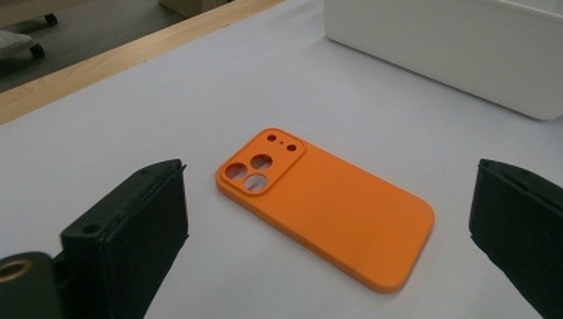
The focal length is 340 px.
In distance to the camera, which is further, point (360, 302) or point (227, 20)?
point (227, 20)

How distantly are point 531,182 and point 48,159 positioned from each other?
1.065ft

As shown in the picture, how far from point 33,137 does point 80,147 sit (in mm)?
49

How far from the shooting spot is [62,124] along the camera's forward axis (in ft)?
1.02

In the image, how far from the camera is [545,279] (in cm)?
6.9

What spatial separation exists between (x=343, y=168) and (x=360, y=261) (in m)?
0.07

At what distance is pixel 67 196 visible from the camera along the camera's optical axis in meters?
0.25

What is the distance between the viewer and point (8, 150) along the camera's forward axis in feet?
0.95

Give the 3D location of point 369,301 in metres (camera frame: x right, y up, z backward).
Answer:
(0.052, -0.084, -0.195)

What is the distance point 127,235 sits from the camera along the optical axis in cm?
6.6

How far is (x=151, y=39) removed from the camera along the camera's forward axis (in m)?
0.45

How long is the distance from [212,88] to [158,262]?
283 millimetres

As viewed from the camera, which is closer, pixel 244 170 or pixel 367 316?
pixel 367 316

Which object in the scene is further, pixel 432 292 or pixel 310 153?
pixel 310 153

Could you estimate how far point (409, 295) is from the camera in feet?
0.65

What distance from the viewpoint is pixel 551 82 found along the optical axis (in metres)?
0.27

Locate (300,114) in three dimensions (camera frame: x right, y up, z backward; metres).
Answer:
(0.017, 0.042, -0.311)

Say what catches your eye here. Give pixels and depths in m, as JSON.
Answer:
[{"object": "case", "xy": [329, 202], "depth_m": 0.230}]
